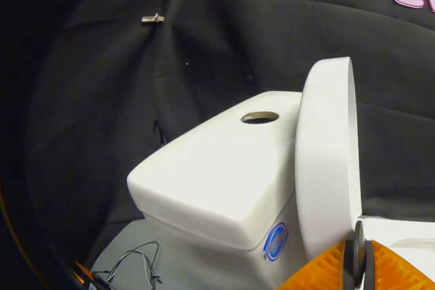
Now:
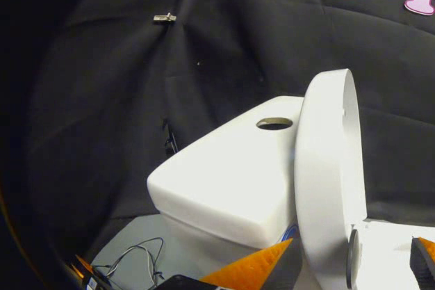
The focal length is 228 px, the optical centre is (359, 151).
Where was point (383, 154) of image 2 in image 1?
[377, 149]
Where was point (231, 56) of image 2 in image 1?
[220, 55]
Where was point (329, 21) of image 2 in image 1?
[317, 16]
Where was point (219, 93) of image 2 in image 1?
[208, 93]
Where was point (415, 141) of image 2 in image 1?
[408, 135]
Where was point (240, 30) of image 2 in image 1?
[228, 28]
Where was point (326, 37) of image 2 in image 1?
[315, 33]
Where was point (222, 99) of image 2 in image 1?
[211, 98]
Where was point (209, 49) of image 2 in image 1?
[198, 48]
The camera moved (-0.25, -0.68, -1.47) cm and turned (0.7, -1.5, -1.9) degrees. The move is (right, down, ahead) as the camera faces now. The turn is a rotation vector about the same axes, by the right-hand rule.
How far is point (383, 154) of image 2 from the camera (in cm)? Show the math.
Same point in image 1: (377, 149)
Lens distortion: small
Without the rotation = (377, 149) rotated by (-0.7, 1.5, 1.9) degrees = (383, 152)
Disparity in y = 152 - 154 = -2 px, too small to triangulate
Depth: about 94.7 cm
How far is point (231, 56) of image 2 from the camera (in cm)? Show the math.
Same point in image 1: (220, 55)
Lens distortion: too large to triangulate
Depth: about 68.8 cm
